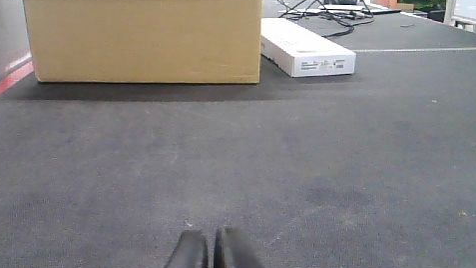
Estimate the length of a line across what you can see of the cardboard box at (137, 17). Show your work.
True span ≈ 44.5 cm
Edge pixels: (26, 17), (259, 17)
Span in the image = 259 - 26 = 233 px
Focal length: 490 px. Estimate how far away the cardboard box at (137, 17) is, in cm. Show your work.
Distance = focal length × true span / span in the image = 490 × 44.5 / 233 = 93.6 cm
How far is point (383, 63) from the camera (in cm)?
116.9
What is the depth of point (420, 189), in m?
0.555
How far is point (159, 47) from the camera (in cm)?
97.3
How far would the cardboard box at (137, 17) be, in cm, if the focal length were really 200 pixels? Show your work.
Distance = focal length × true span / span in the image = 200 × 44.5 / 233 = 38.2 cm
